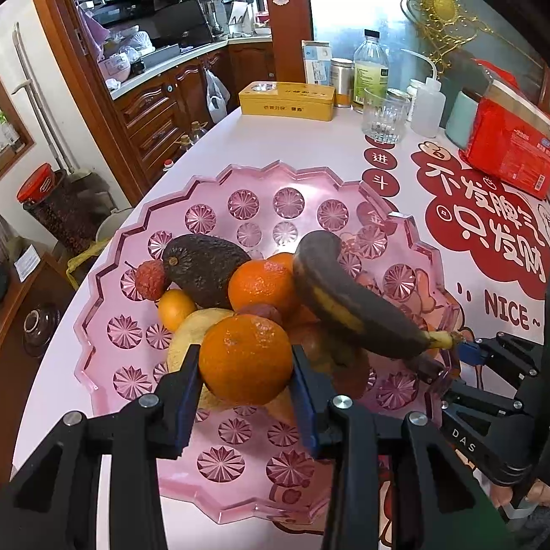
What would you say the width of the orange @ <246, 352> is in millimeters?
Maybe 37mm.
